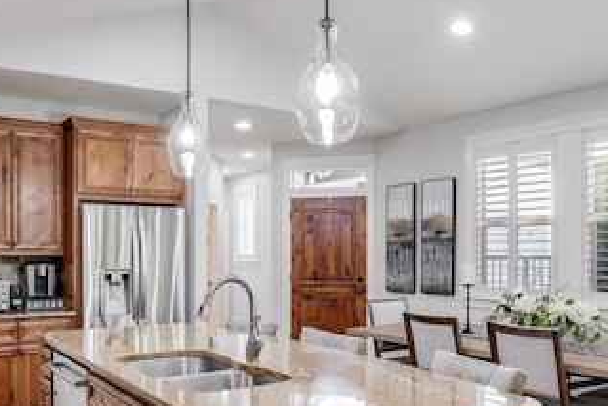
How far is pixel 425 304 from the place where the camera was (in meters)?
6.19

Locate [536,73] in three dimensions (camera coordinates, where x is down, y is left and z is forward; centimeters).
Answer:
(-99, -180, 510)

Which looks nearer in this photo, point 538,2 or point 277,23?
point 538,2

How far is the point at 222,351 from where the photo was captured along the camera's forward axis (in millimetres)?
2710

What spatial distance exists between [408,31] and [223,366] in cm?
334

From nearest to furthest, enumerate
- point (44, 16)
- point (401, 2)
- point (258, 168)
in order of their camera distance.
point (44, 16), point (401, 2), point (258, 168)

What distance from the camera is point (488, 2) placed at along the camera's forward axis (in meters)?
4.47

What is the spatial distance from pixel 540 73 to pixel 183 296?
11.0 ft

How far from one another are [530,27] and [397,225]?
252cm

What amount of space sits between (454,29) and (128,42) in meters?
2.48

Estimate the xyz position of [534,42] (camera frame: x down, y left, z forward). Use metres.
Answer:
(-1.14, -1.65, 4.75)

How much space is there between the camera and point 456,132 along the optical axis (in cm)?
612

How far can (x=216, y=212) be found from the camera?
30.8 feet

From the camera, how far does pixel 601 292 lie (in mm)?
5005

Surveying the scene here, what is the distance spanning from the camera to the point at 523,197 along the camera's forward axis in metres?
5.59

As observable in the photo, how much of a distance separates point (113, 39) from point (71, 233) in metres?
1.54

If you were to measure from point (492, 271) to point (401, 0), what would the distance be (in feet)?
8.43

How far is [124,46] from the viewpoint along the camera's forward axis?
476 centimetres

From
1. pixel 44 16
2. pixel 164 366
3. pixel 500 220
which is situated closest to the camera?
pixel 164 366

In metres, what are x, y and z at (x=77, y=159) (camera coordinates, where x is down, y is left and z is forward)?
(-0.34, 1.80, 4.73)

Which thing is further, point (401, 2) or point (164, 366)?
point (401, 2)

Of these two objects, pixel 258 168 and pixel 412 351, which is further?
pixel 258 168

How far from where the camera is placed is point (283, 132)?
257 inches
